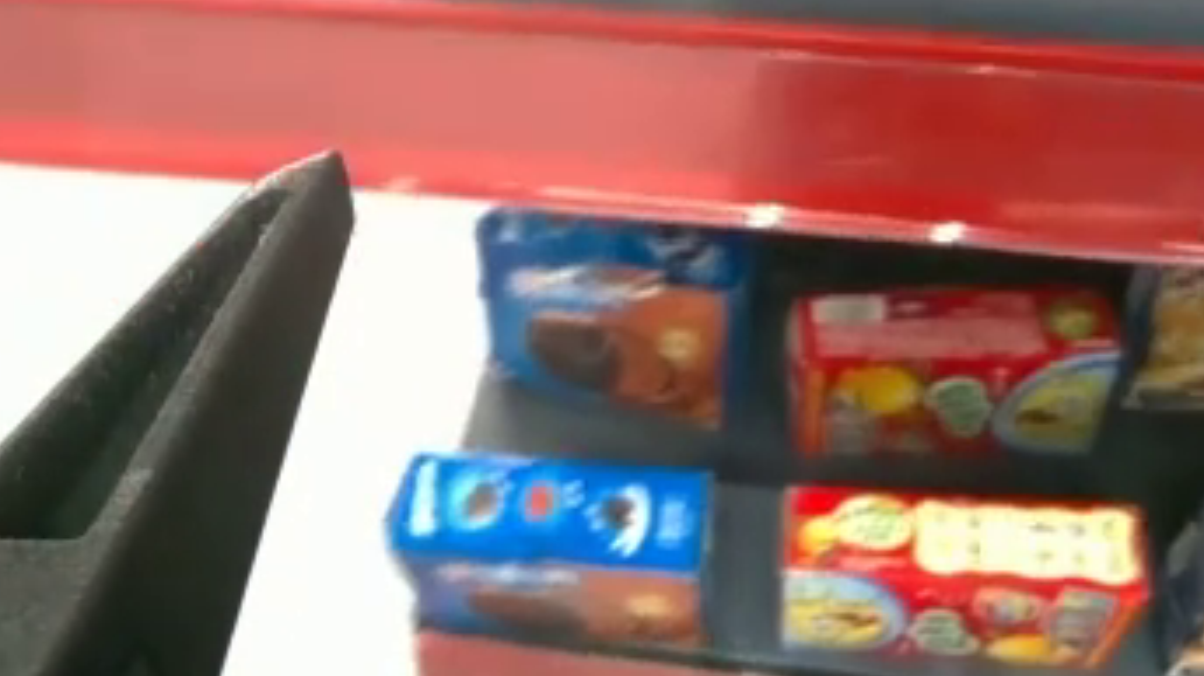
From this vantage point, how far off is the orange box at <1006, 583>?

~0.480 m

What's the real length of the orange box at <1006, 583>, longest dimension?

~0.151 m

